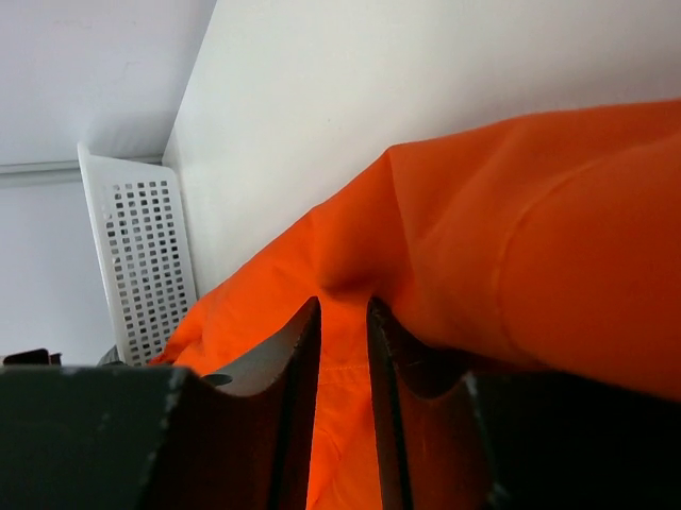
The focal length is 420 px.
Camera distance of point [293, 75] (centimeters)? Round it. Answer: 22 centimeters
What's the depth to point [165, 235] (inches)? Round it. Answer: 21 inches
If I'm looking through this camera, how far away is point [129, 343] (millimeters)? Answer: 502 millimeters
